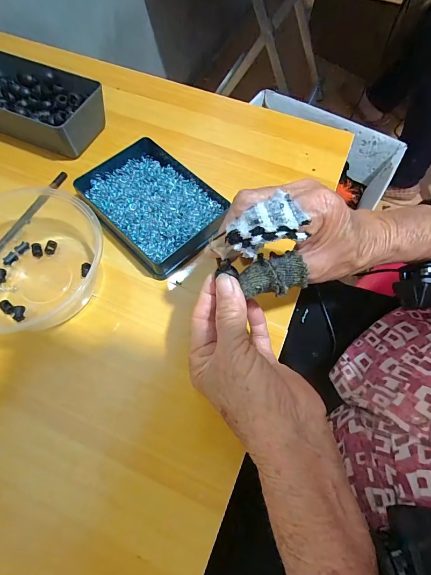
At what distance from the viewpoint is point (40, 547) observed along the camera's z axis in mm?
233

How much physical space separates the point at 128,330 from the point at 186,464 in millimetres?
128

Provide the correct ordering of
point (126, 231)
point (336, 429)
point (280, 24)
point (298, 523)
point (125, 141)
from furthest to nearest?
point (280, 24) > point (125, 141) > point (126, 231) > point (336, 429) > point (298, 523)

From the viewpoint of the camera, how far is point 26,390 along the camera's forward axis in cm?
28.0

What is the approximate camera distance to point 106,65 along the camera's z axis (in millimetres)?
475

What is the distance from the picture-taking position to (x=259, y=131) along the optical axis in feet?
1.39

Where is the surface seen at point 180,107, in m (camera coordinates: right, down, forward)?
(-0.048, -0.250, 0.441)

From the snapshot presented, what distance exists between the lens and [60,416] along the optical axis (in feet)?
0.90

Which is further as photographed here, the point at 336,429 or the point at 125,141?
the point at 125,141

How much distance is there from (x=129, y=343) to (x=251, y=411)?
15.6 cm

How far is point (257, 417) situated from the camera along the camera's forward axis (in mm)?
182

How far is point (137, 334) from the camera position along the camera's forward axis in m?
0.30

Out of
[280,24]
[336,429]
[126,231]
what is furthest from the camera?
[280,24]

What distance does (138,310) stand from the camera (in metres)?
0.32

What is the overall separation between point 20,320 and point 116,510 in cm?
18.9

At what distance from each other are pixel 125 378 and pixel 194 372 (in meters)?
0.09

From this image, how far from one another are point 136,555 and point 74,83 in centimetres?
48.7

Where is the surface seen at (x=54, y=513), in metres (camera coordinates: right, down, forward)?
(-0.124, 0.173, 0.243)

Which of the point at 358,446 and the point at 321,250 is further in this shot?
the point at 358,446

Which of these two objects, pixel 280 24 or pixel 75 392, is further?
pixel 280 24

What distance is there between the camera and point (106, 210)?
347 millimetres

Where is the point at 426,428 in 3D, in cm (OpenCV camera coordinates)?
(14.9, 10.0, 22.3)

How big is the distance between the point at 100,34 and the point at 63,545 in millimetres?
890
